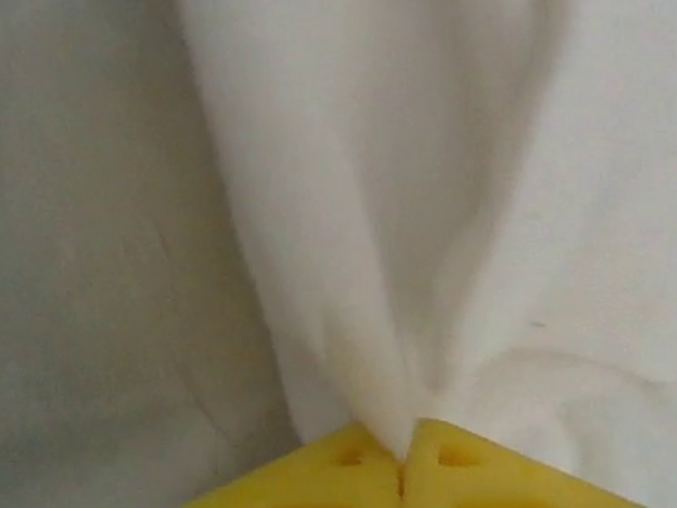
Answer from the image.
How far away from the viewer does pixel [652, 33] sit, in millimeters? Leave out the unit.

110

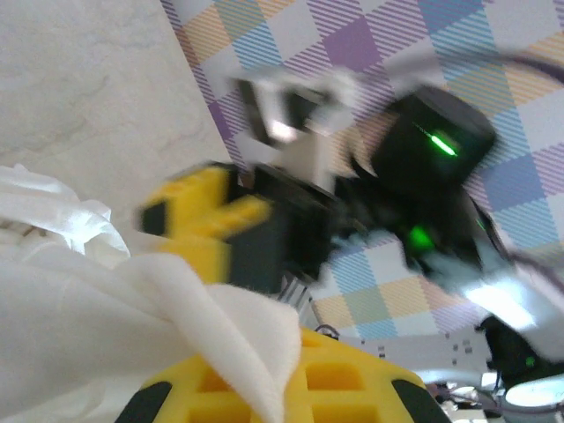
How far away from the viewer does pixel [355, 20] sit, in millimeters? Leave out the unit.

643

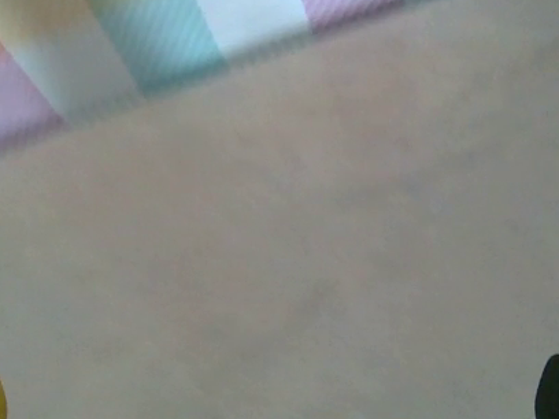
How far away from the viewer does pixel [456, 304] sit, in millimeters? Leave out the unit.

295

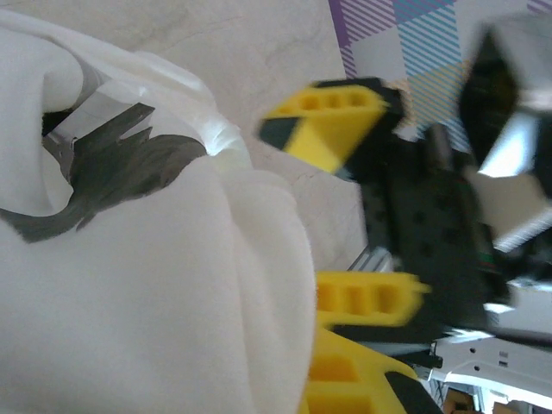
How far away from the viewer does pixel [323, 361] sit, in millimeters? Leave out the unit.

71

